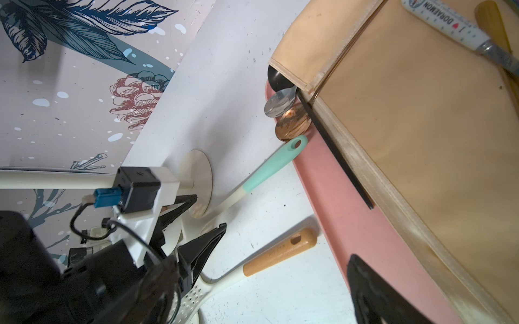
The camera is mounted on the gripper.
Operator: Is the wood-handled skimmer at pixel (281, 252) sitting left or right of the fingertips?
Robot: I'd say right.
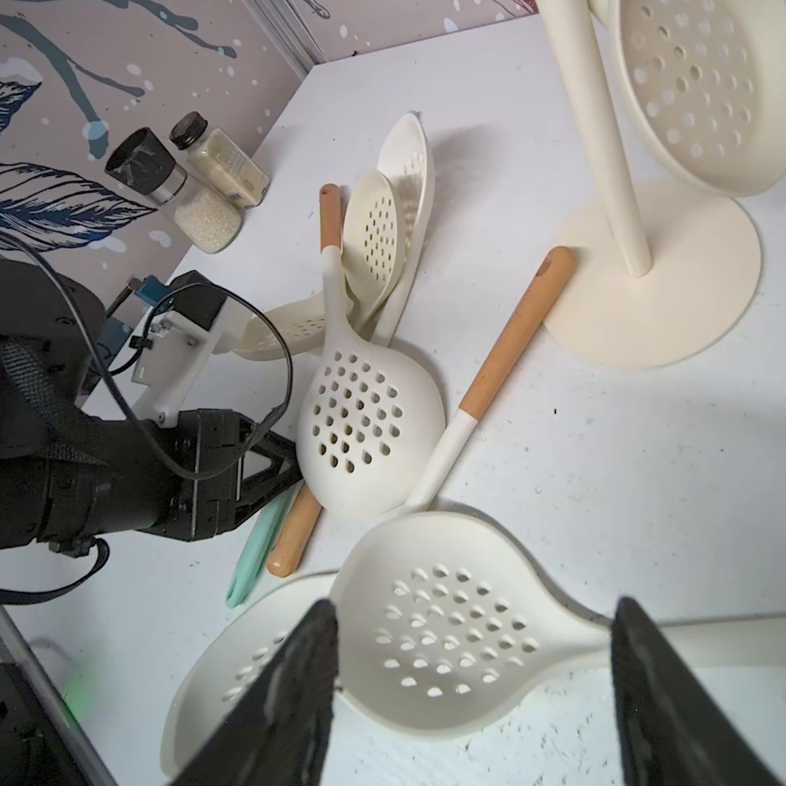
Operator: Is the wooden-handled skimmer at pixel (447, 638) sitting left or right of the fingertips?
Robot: I'd say left.
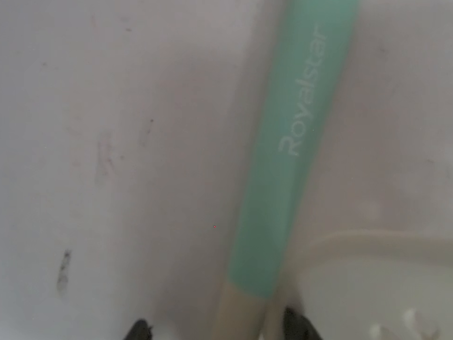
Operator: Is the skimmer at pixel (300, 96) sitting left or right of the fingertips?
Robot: I'd say right.
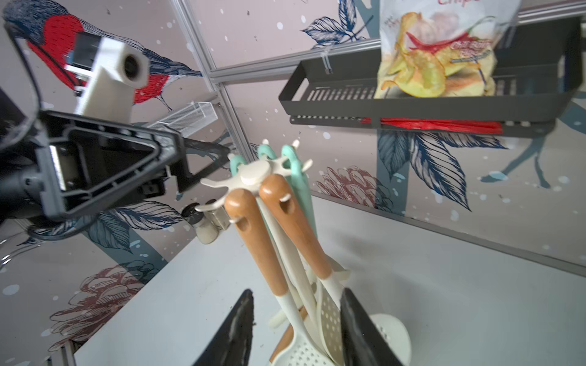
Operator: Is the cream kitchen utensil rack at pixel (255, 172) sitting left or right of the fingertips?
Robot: I'd say left.
